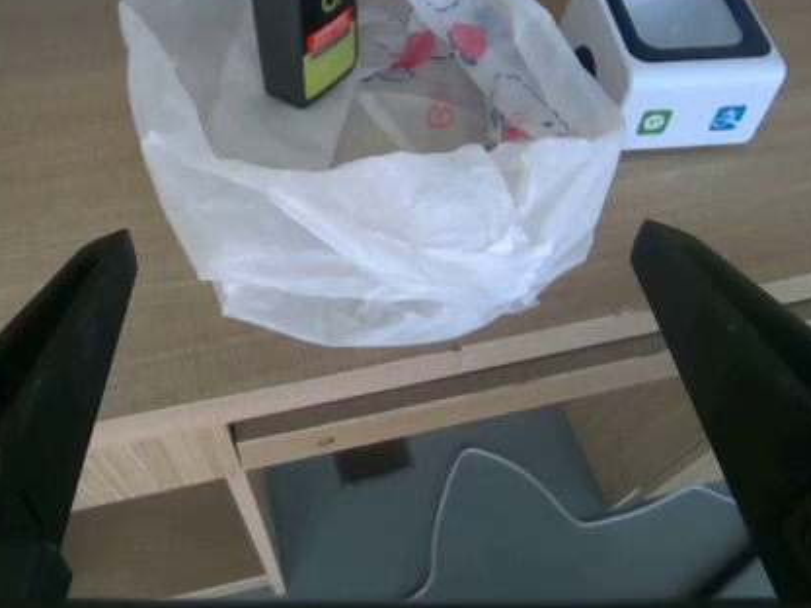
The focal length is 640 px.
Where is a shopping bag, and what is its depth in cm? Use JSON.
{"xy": [369, 205], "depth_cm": 22.8}
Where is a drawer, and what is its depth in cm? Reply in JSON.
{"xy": [478, 402], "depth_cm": 41.4}
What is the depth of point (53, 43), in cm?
44.2
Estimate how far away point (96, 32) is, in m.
0.449
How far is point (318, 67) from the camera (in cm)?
38.4
